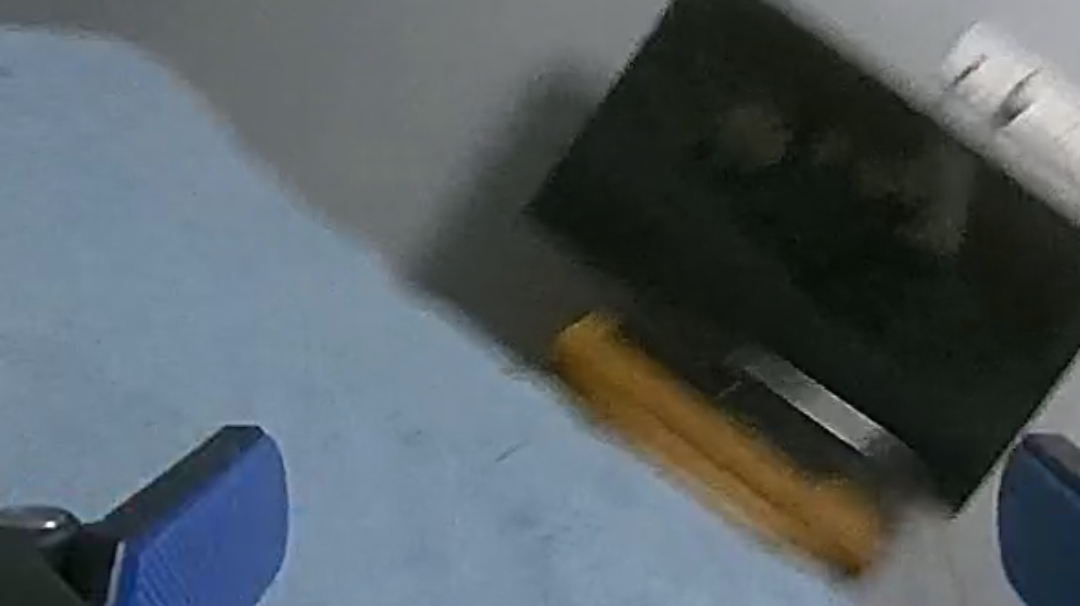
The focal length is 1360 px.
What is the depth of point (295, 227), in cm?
111.2
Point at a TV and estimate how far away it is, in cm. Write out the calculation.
Location: (764, 187)
Opposite edges: (615, 83), (1050, 390)
Size in the image = √((1050 - 615)² + (390 - 83)²) = 532 px
Actual size ≈ 76.7 cm
Depth = focal length · actual size / size in the image = 1360 · 76.7 / 532 = 196.1 cm
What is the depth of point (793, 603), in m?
1.049
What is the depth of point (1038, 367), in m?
1.853
